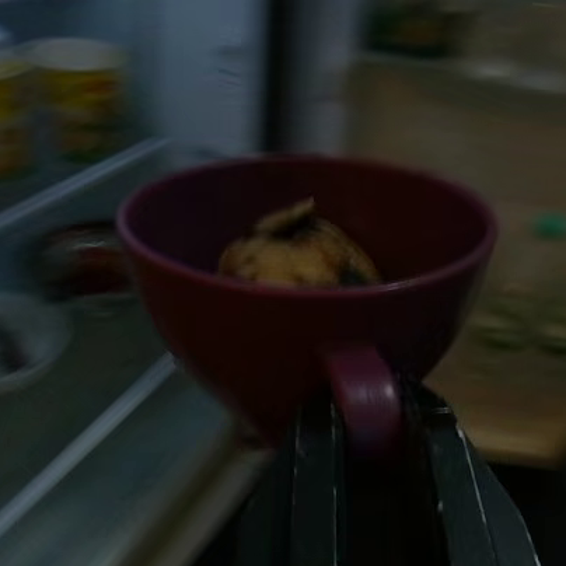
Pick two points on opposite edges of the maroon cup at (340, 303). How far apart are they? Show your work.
Physical size ≈ 6.8 cm
Edge pixels: (137, 282), (462, 316)
Size in pixels = √((462 - 137)² + (316 - 282)²) = 327 px
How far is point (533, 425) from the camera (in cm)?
83.6
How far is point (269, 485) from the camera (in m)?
0.081
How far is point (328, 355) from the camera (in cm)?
10.3
